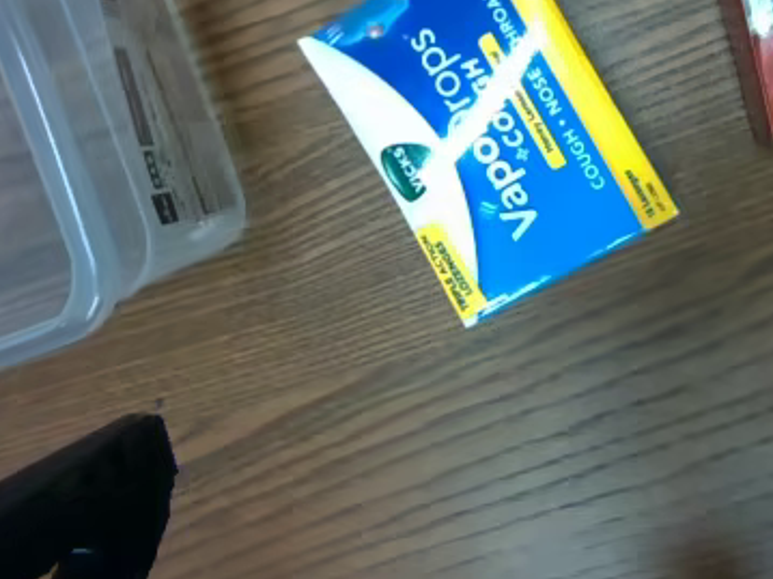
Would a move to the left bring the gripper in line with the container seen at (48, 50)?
Yes.
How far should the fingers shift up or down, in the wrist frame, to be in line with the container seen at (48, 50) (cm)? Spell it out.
Three centimetres up.
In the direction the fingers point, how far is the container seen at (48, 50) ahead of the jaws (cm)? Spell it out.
Eleven centimetres.
